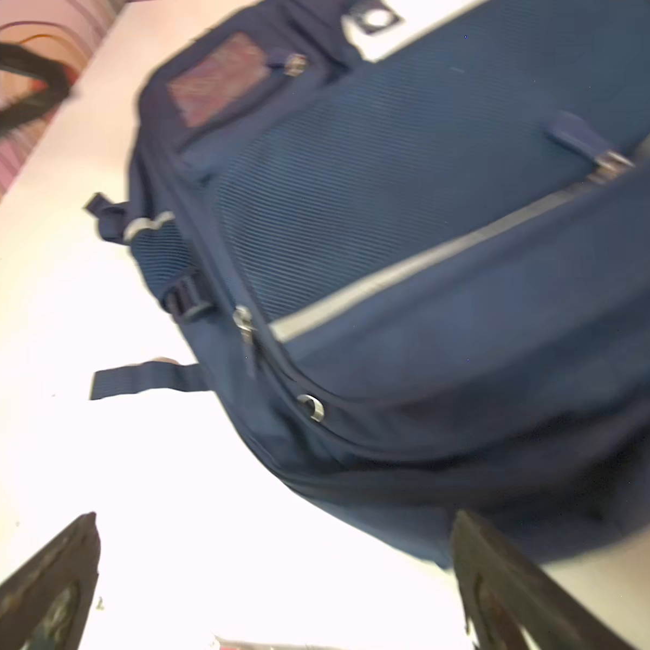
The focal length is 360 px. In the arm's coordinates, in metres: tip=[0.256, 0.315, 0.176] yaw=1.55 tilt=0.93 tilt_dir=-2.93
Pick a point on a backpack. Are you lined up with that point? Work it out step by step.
Backpack: pixel (454, 245)
Spot straight below the gripper: (345, 519)
Error right in the image ≈ 0.065 m
Error up in the image ≈ 0.112 m
Image right, in the arm's axes = (cos(yaw), sin(yaw)) = (cos(1.55), sin(1.55)) = (0.021, 1.000)
Image up, in the arm's axes = (-sin(yaw), cos(yaw)) = (-1.000, 0.021)
Move = error right × image right + error up × image up = 0.065 × (0.021, 1.000) + 0.112 × (-1.000, 0.021) = (-0.111, 0.067) m
Target = tip + move = (0.256, 0.315) + (-0.111, 0.067) = (0.145, 0.382) m
Length of the move = √((-0.111)² + 0.067²) = 0.130 m
Lined up (within 0.02 m)? 0.130 ≥ 0.02, so no
